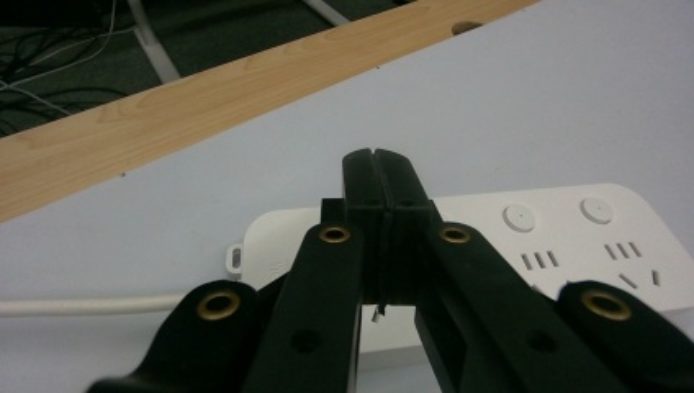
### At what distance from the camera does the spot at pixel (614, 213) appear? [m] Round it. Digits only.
0.18

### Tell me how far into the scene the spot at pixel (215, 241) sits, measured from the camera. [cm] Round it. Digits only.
19

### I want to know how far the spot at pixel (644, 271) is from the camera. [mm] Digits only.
160

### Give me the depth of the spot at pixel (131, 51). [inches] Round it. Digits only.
56

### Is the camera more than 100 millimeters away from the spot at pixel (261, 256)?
yep

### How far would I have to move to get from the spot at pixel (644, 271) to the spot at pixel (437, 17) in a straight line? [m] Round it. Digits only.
0.32

